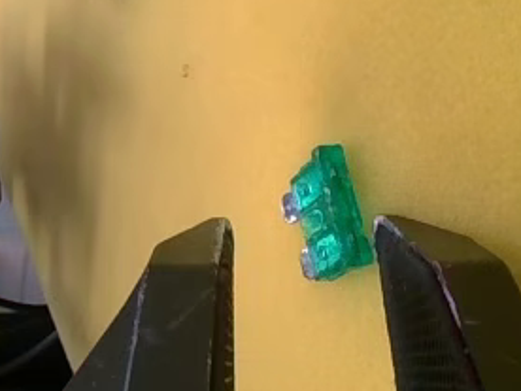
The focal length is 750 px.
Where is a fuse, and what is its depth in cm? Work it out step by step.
Location: (329, 212)
Edges: (308, 158), (341, 275)
Span in pixels = √((341 - 308)² + (275 - 158)²) = 122 px
Real span ≈ 1.8 cm
Distance from the camera = focal length × real span / span in pixels = 750 × 1.8 / 122 = 11.1 cm
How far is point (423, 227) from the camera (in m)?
0.094
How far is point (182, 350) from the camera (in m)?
0.069
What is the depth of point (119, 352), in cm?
7.0
